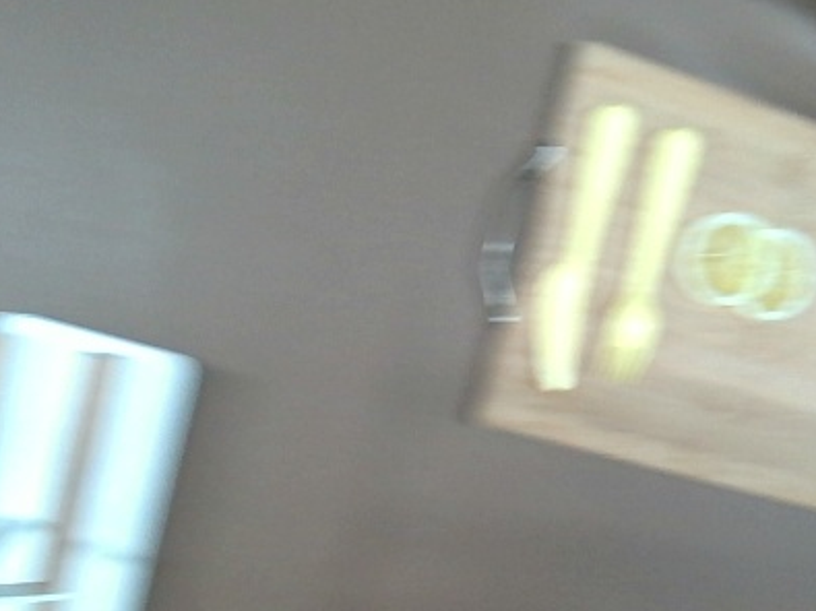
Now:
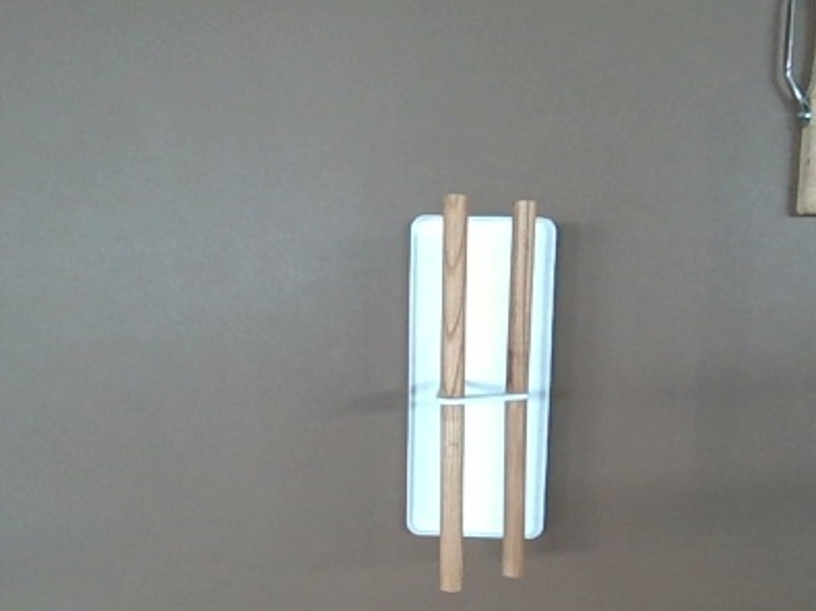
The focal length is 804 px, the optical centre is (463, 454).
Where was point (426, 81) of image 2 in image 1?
[56, 144]
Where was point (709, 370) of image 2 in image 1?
[341, 572]
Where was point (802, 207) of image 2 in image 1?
[477, 418]
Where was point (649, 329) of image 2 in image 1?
[280, 511]
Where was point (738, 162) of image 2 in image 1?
[421, 347]
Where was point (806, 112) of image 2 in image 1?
[502, 317]
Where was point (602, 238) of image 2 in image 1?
[243, 393]
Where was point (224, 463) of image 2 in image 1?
out of view
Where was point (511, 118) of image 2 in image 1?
[159, 222]
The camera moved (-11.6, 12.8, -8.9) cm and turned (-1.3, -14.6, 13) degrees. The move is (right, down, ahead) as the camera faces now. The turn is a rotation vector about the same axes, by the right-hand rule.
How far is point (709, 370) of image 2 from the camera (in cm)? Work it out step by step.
In image 1: (341, 572)
Lens distortion: small
With the camera's turn undone = (341, 572) rotated by (1.3, 14.6, -13) degrees = (573, 554)
Shift in y = 554 − 370 = 184 px
Pixels from centre = 554 − 454 = 100 px
Depth = (focal length × move down − pixels from centre × move ahead) ÷ shift = (804 × 12.8 − 100 × (-8.9)) ÷ 184 = (10291.2 − (-890)) ÷ 184 = 11181.2 ÷ 184 = 60.8 cm
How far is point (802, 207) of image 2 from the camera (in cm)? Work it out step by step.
In image 1: (477, 418)
Lens distortion: small
With the camera's turn undone = (477, 418) rotated by (1.3, 14.6, -13) degrees = (675, 372)
Shift in y = 372 − 207 = 165 px
Pixels from centre = 372 − 454 = -82 px
Depth = (focal length × move down − pixels from centre × move ahead) ÷ shift = (804 × 12.8 − (-82) × (-8.9)) ÷ 165 = (10291.2 − 729.8) ÷ 165 = 9561.4 ÷ 165 = 57.9 cm
